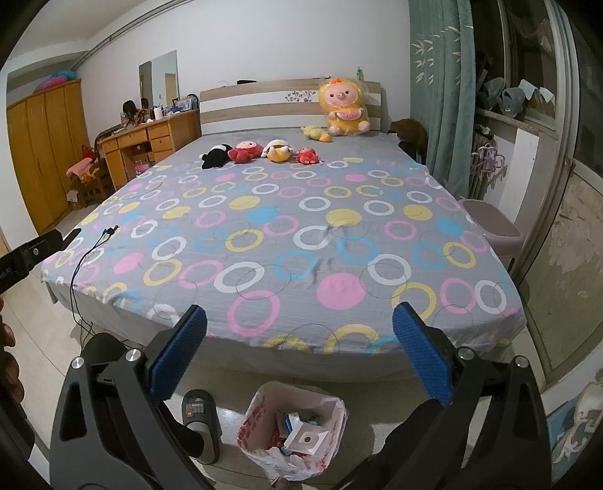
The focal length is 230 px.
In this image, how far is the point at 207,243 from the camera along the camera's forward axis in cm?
61.5

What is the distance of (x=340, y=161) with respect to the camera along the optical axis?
1179mm

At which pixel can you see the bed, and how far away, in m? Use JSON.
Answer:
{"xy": [286, 241], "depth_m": 0.614}

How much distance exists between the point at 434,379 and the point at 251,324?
0.39m

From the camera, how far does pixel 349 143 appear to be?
151.3 centimetres

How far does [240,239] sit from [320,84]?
1806 mm

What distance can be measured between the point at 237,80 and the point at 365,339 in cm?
242.6

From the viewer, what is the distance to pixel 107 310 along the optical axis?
1.500ft

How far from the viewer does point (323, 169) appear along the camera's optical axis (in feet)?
3.52

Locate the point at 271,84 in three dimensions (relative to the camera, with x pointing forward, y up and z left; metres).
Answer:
(1.794, 1.478, 0.284)

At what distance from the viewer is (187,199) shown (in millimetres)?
872

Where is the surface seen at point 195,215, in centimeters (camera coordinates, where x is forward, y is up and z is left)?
(75.2, 9.3, 37.4)

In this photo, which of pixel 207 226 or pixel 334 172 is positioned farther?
pixel 334 172

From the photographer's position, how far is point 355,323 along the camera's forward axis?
404 millimetres

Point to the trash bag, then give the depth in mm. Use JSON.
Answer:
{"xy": [294, 426], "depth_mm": 514}

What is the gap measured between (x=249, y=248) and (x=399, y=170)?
0.86 metres

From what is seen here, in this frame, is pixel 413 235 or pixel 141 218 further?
pixel 141 218

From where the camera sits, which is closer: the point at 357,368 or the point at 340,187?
the point at 357,368

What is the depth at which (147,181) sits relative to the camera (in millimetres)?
1145
